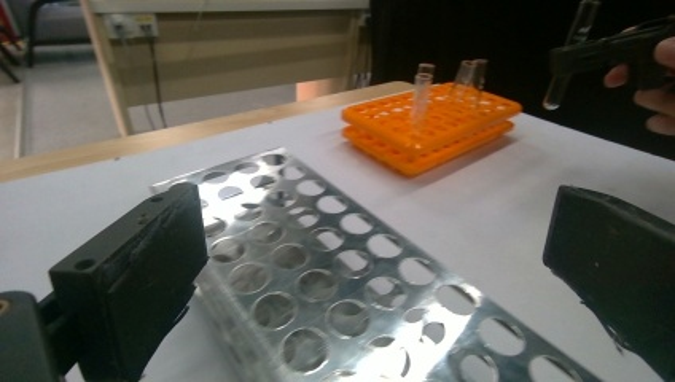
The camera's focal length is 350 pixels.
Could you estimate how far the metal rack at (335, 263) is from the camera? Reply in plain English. The distance between the camera and the metal rack at (335, 263) comes out to 177 mm.
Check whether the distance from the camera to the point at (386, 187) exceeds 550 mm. No
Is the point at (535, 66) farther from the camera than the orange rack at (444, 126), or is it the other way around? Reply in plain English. Out of the point at (535, 66) and the orange rack at (444, 126), the one further from the camera is the point at (535, 66).
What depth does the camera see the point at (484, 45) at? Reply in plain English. The distance between the lens and the point at (484, 45) is 1216 mm.
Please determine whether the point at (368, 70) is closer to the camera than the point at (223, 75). No
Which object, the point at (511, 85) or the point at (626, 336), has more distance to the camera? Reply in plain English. Looking at the point at (511, 85) and the point at (626, 336), the one further back is the point at (511, 85).
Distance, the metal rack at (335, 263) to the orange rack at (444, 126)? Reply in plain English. The distance separating the metal rack at (335, 263) and the orange rack at (444, 126) is roughly 286 mm.
